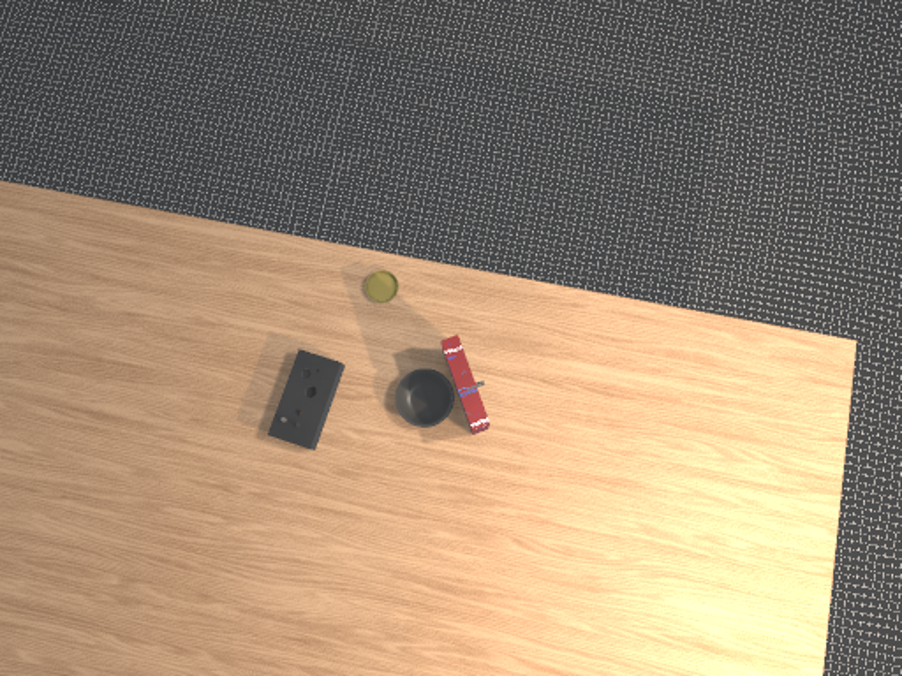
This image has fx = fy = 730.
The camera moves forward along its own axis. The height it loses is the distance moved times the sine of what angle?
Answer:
around 79°
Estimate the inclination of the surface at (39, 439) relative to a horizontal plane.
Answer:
around 0°
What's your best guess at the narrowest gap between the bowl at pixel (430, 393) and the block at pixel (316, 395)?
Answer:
around 9.4 cm
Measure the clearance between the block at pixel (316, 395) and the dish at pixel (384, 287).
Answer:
around 11.3 cm
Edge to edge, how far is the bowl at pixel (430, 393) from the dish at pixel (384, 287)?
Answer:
around 12.4 cm
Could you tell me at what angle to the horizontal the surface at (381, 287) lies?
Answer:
around 1°
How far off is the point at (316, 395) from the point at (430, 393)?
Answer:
around 17.7 cm
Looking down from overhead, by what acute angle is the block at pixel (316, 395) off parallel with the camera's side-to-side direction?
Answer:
around 72°
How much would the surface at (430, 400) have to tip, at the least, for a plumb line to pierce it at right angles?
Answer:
around 1°
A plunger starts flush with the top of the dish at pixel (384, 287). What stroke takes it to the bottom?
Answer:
around 0.8 cm
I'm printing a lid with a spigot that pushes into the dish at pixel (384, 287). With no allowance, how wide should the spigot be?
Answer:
around 5.1 cm
